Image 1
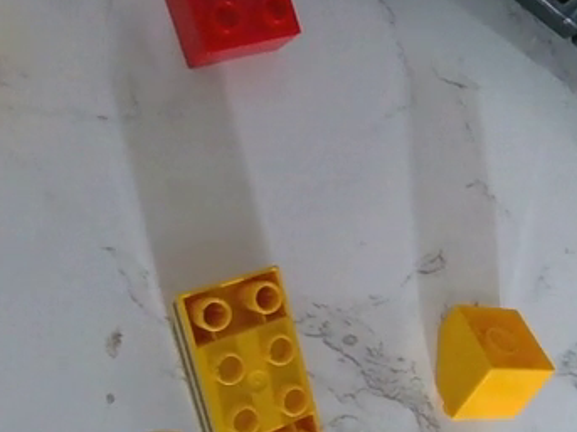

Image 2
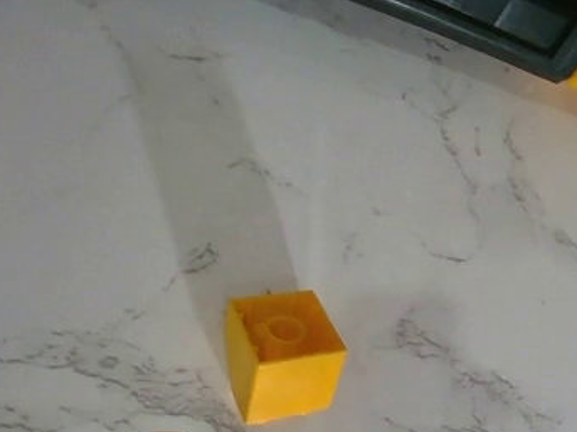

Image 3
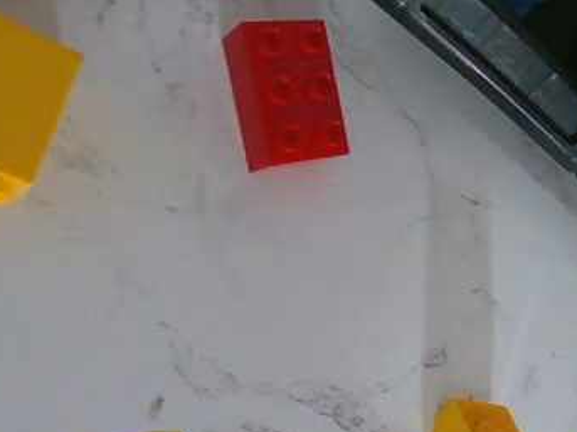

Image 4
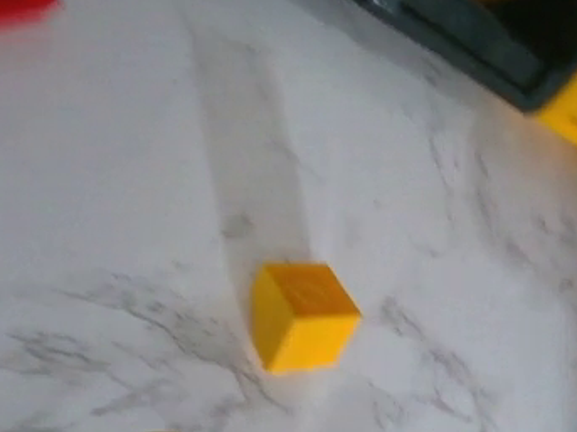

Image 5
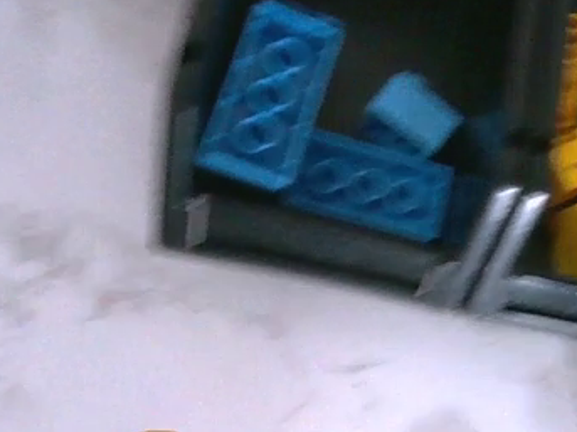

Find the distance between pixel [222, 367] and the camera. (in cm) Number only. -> 27.4
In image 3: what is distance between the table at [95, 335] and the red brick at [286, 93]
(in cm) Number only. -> 10.0
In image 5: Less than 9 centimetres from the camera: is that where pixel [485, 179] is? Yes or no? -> No.
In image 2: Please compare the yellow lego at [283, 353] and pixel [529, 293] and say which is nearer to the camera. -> yellow lego at [283, 353]
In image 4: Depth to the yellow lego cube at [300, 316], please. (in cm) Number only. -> 23.8
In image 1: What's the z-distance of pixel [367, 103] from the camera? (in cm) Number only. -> 23.8
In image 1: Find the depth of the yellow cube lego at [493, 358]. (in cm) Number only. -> 21.9
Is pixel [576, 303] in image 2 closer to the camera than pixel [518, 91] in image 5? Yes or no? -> No.
